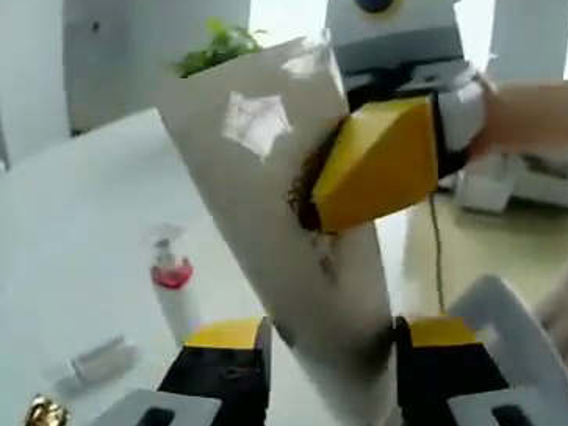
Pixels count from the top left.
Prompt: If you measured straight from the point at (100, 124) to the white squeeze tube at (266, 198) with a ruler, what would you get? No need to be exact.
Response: approx. 346 cm

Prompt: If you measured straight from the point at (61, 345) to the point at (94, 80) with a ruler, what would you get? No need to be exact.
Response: approx. 312 cm

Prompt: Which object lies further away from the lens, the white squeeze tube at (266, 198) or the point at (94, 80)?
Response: the point at (94, 80)

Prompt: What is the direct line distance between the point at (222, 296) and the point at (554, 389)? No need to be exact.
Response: approx. 41 cm

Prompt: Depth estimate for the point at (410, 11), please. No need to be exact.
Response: approx. 13 cm

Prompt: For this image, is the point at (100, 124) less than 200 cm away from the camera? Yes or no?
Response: no

